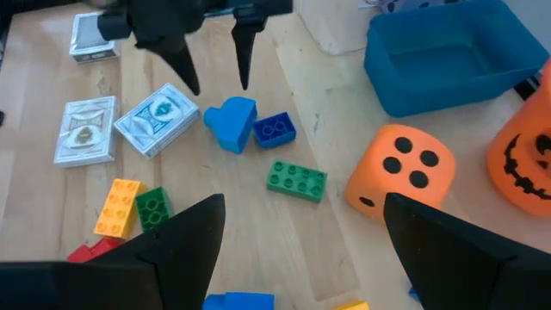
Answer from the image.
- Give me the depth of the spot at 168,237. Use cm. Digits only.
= 6.8
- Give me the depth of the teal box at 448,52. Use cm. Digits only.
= 41.2
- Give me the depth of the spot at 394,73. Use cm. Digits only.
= 31.8
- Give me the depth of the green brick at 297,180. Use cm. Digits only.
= 31.3
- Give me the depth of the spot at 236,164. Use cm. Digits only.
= 34.5
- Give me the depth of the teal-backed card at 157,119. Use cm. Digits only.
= 35.6
